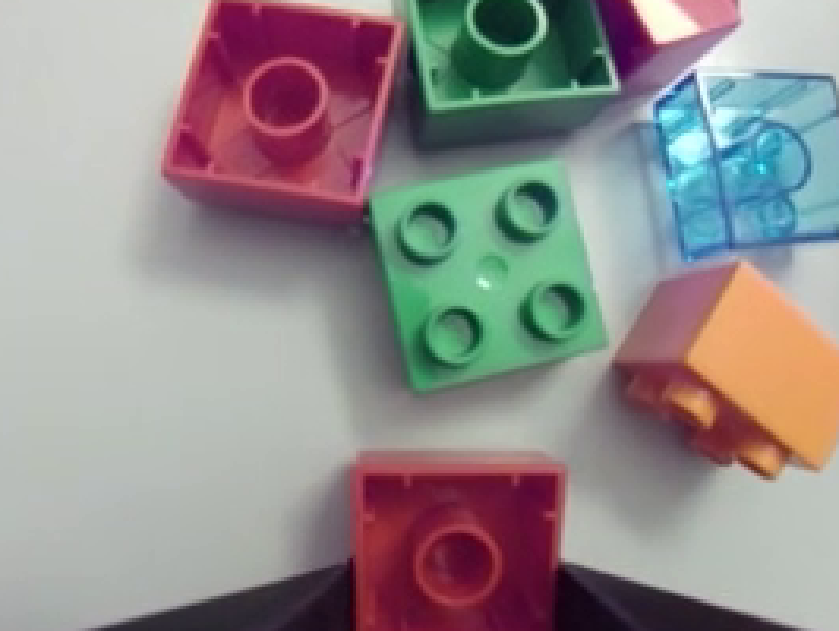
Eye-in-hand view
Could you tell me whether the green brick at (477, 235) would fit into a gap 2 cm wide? No
